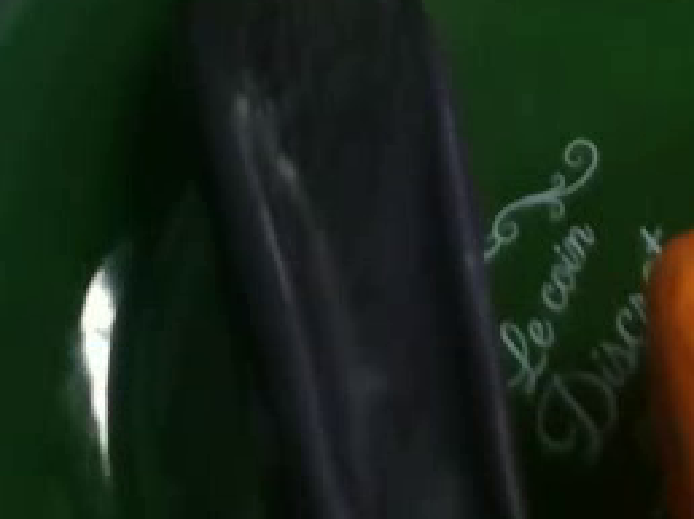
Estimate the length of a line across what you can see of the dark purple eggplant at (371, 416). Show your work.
Real size ≈ 3.3 cm
Edge pixels: (271, 435), (503, 392)
Apparent size = √((503 − 271)² + (435 − 392)²) = 236 px
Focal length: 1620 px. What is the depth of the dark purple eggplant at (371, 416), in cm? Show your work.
Depth = focal length × real size / apparent size = 1620 × 3.3 / 236 = 22.7 cm
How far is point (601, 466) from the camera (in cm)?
24.9
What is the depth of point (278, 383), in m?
0.23
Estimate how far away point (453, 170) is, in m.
0.23
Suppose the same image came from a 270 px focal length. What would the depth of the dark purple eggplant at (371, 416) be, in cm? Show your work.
Depth = focal length × real size / apparent size = 270 × 3.3 / 236 = 3.8 cm
